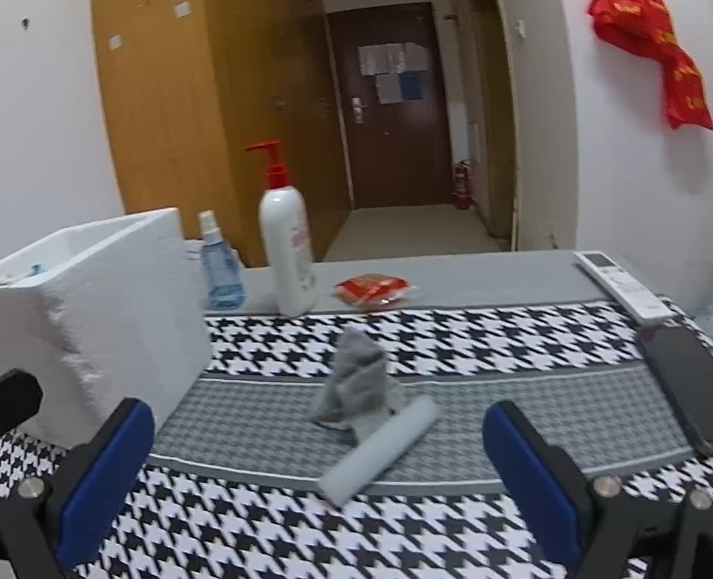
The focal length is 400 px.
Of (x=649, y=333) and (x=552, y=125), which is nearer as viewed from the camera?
(x=649, y=333)

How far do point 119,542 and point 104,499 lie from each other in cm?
19.1

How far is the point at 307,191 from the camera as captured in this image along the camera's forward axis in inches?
98.29

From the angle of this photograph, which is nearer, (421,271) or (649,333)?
(649,333)

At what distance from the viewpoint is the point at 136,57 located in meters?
1.255

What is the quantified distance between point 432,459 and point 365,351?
0.090 metres

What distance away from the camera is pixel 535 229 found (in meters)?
1.747

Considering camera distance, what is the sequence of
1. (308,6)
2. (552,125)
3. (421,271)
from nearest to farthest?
1. (421,271)
2. (552,125)
3. (308,6)

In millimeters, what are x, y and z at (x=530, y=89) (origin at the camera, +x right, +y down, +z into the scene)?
(802, -887, 1496)

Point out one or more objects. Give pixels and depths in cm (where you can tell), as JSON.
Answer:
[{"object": "dark phone", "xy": [699, 388]}, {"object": "white remote", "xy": [621, 284], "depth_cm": 39.8}, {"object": "table", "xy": [446, 553], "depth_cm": 18.2}, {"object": "small blue spray bottle", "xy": [220, 271], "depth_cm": 48.7}, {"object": "red packet", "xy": [373, 289], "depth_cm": 44.8}, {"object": "grey sock", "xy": [369, 398], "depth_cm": 26.6}]

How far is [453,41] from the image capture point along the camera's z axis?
3.173m

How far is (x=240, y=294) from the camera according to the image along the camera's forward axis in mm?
510

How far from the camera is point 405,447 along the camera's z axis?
250mm

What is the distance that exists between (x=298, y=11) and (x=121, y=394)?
118.18 inches

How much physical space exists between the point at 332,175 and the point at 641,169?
2522 mm

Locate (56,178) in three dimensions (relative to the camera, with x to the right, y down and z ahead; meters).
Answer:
(-1.133, -0.433, 1.150)

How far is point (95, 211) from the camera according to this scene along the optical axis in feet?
4.549

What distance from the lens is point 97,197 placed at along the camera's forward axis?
4.578 ft
